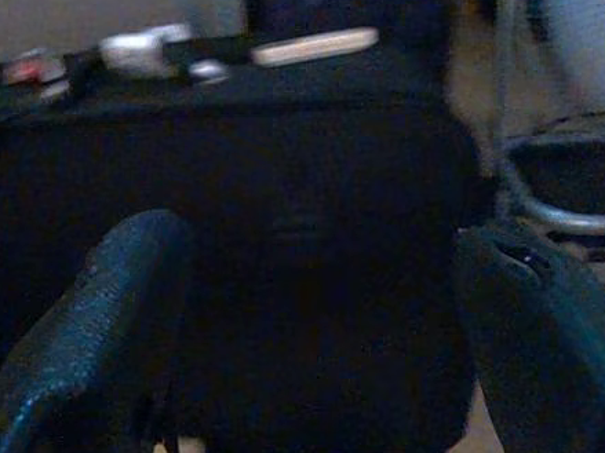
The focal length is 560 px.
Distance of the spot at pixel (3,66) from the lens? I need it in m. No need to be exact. It's 0.63 m away.
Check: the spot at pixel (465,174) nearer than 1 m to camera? Yes.
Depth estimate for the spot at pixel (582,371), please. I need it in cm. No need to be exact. Roughly 7 cm from the viewpoint.
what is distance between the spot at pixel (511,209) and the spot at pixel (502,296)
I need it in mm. Around 644 mm, point to point.
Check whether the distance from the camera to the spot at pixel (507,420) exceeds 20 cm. No.
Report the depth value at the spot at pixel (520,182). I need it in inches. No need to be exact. It's 28 in away.
